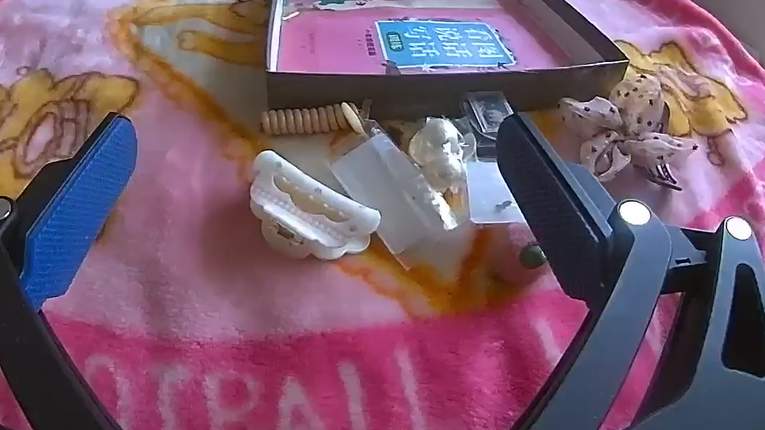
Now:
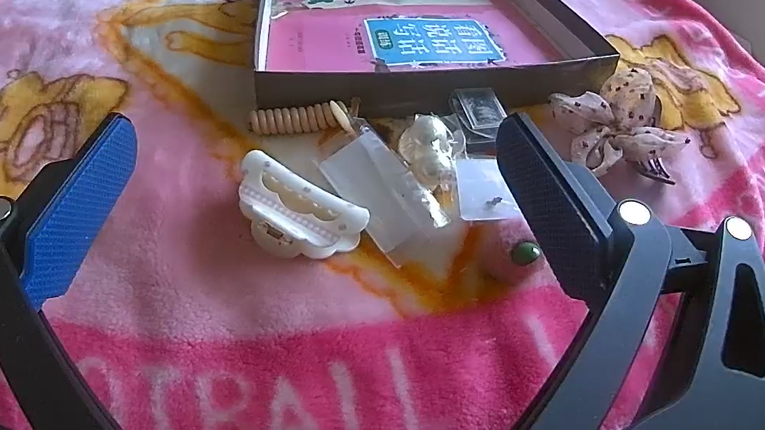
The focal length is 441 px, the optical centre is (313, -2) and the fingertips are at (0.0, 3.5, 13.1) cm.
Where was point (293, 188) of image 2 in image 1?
[305, 189]
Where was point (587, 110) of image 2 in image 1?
[596, 115]
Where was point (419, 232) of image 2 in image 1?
[429, 235]
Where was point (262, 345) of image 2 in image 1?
[272, 345]
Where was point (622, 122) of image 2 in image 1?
[631, 127]
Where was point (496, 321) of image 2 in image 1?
[505, 324]
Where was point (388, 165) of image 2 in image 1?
[399, 167]
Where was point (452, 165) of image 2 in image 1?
[462, 168]
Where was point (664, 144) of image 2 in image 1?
[672, 150]
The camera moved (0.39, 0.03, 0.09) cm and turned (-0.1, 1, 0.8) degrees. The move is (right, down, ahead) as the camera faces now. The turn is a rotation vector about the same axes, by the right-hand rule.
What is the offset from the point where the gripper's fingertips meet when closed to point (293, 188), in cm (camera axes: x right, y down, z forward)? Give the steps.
Match in image 1: (305, 189)
Lens distortion: small
Without the rotation = (305, 189) rotated by (0.1, -1, -0.8) degrees = (300, 188)
Parallax in x = 300 - 293 = 7 px, too small to triangulate
Depth by eye ≈ 21.4 cm
Right of the camera ≈ -1.0 cm
Down from the camera ≈ 9.9 cm
From the fingertips = (right, down, depth) - fingertips = (-1.0, 9.9, 21.4) - (0.0, 3.5, 13.1) = (-1.0, 6.4, 8.3) cm
Between the fingers? no
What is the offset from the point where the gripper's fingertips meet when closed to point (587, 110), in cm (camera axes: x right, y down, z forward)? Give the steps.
Match in image 1: (596, 115)
Lens distortion: too large to triangulate
Depth by eye ≈ 26.1 cm
Right of the camera ≈ 19.5 cm
Down from the camera ≈ 7.9 cm
From the fingertips = (right, down, depth) - fingertips = (19.5, 7.9, 26.1) - (0.0, 3.5, 13.1) = (19.5, 4.4, 13.0) cm
Between the fingers? no
